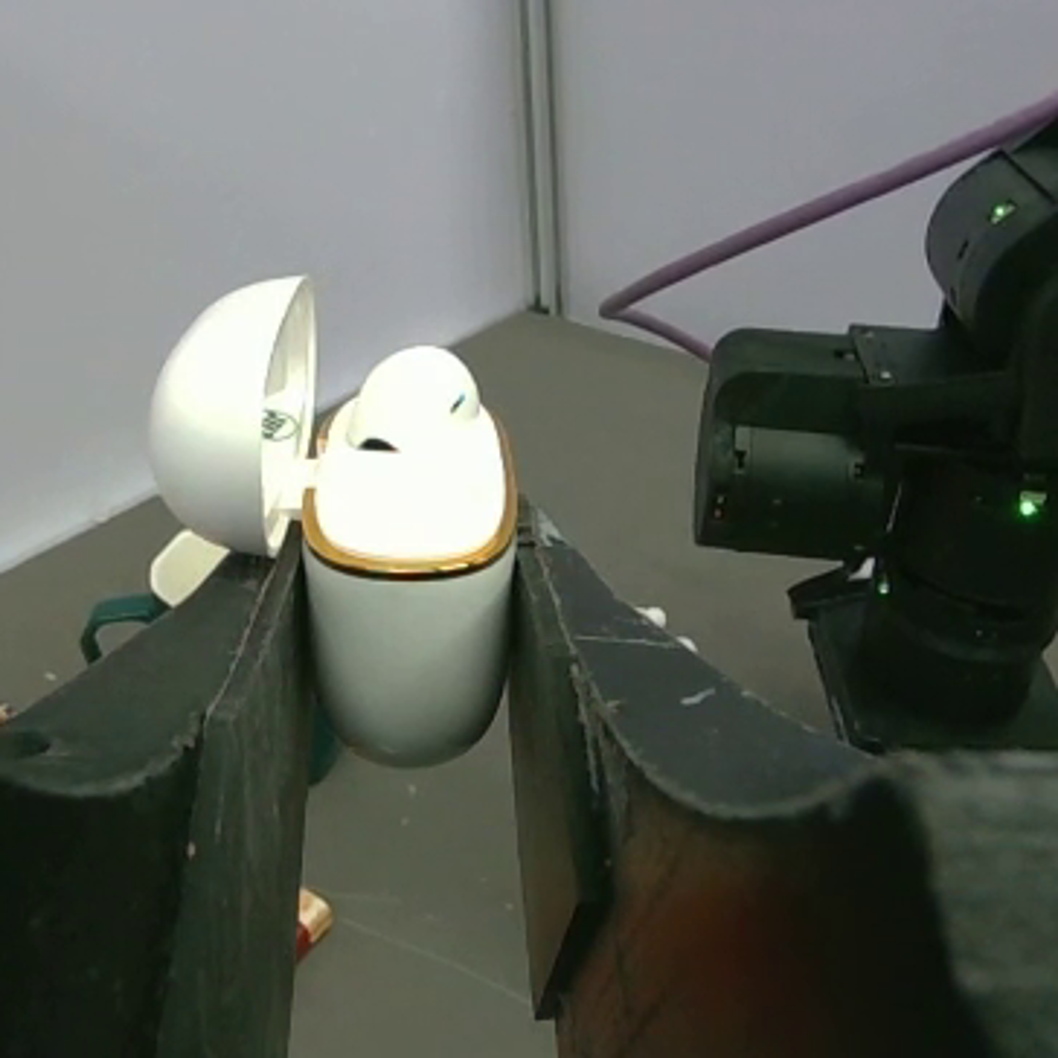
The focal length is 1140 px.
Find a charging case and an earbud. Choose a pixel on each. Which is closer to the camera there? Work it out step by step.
Charging case: at (411, 530), depth ≈ 11.6 cm
Earbud: at (420, 396), depth ≈ 13.6 cm
Compare the depths: 11.6 < 13.6
Answer: charging case
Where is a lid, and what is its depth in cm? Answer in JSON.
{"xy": [236, 385], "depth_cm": 11.9}
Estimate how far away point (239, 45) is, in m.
0.786
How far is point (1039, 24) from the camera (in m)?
0.709
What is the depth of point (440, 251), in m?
0.977
